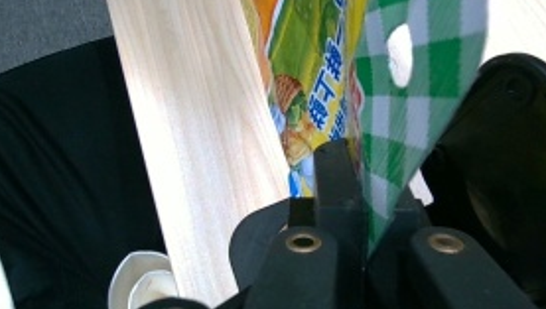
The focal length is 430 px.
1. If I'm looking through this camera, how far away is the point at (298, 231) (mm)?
approximately 76 mm
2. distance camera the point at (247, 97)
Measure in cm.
approximately 29.1 cm
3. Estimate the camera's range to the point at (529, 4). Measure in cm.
approximately 29.5 cm
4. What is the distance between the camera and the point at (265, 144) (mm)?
approximately 278 mm
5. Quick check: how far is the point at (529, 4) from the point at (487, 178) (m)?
approximately 0.231 m
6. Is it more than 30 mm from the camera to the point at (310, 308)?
yes
